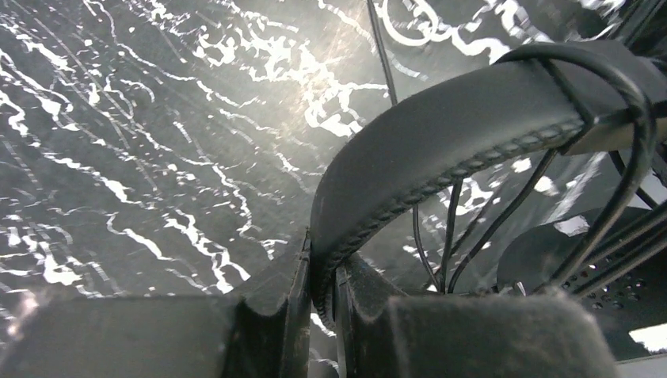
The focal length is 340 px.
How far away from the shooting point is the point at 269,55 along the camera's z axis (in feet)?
1.16

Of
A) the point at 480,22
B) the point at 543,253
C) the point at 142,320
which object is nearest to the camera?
the point at 142,320

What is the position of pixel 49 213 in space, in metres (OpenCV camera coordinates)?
(-0.320, 0.028, 0.376)

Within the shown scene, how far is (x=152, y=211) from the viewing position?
37.6 centimetres

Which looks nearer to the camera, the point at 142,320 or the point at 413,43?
the point at 142,320

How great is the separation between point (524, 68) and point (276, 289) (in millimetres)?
78

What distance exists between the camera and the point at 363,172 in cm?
9.0

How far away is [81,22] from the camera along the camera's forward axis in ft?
1.15

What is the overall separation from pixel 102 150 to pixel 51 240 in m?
0.12

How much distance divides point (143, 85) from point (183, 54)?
2.15 inches

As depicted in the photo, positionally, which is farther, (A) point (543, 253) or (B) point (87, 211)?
(B) point (87, 211)

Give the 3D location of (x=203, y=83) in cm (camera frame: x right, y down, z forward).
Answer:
(-13.6, -11.1, 35.8)

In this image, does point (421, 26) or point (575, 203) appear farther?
point (575, 203)

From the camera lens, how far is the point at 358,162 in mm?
93

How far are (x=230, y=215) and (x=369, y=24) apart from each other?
0.25 metres

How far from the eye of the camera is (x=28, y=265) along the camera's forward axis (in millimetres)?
384

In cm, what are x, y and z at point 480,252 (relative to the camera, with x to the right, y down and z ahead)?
(16.5, 7.1, 38.4)

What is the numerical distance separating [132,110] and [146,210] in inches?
4.29

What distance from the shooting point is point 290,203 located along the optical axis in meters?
0.38

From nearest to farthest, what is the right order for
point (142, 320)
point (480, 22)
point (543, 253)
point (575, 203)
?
point (142, 320) < point (543, 253) < point (480, 22) < point (575, 203)

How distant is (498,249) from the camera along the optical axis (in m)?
0.38

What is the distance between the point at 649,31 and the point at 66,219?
649 mm

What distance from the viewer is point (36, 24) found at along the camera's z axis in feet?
1.15
